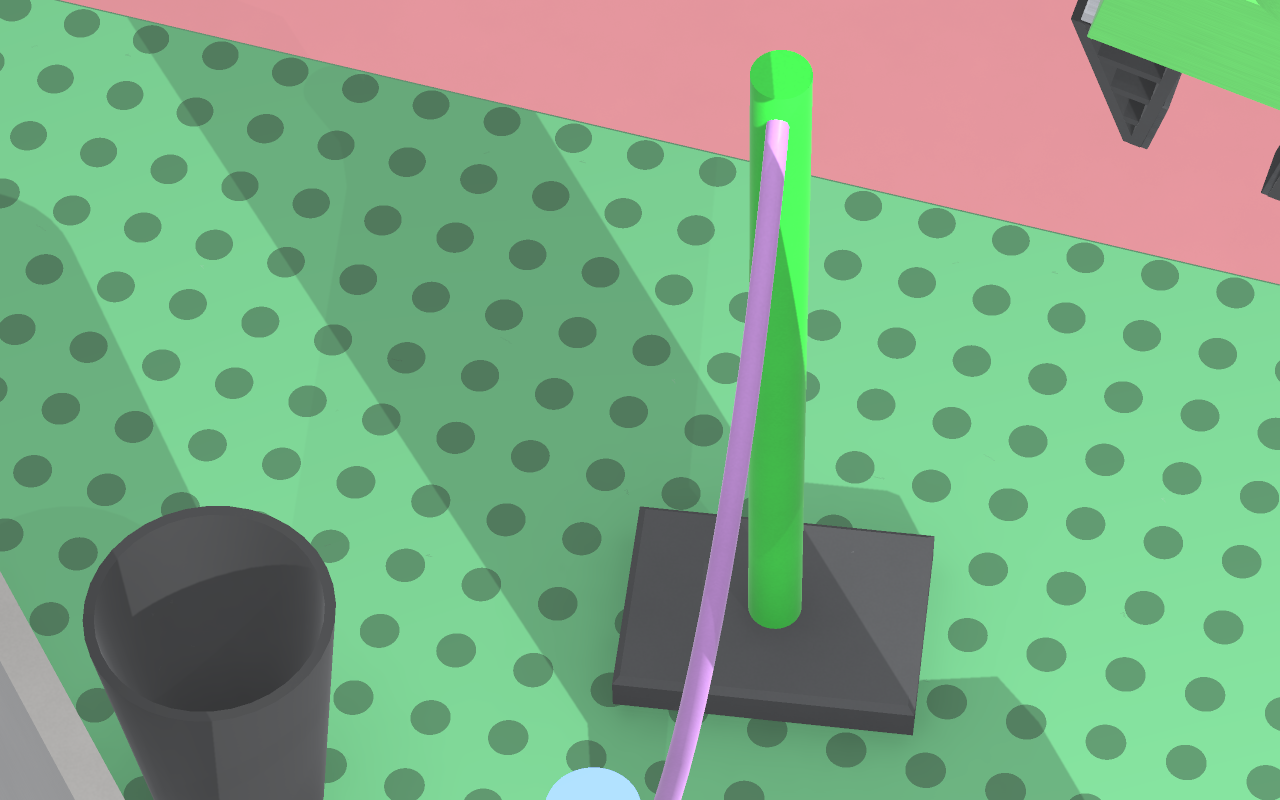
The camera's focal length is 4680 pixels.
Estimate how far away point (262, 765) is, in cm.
127.0
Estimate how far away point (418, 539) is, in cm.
138.5
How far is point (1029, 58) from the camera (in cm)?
258.8
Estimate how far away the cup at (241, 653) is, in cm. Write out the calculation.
Real span: about 6.5 cm
Edges: (89, 653), (332, 653)
Apparent span = 332 - 89 = 243 px
Depth = focal length * real span / apparent span = 4680 * 6.5 / 243 = 125.2 cm
